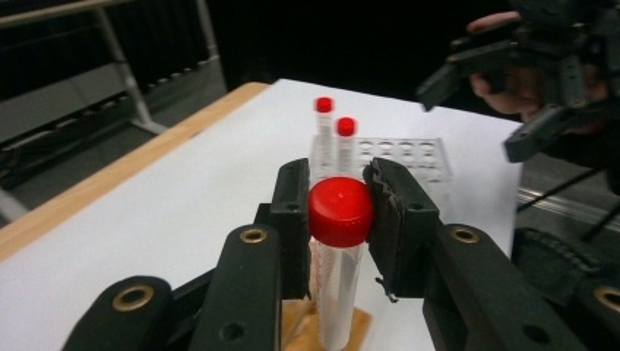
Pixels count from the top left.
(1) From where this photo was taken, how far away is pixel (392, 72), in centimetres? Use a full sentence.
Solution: Pixel (392, 72) is at a depth of 115.1 cm.
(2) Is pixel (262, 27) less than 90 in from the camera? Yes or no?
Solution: yes
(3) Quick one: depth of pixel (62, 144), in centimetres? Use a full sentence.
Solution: The distance between the lens and pixel (62, 144) is 180.6 cm.
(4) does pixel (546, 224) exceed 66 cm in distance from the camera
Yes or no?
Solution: yes
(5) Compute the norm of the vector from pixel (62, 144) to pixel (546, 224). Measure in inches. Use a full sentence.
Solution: distance from pixel (62, 144) to pixel (546, 224) is roughly 95.5 in
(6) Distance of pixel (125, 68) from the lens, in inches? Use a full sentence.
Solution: The camera sees pixel (125, 68) at a depth of 65.1 in.
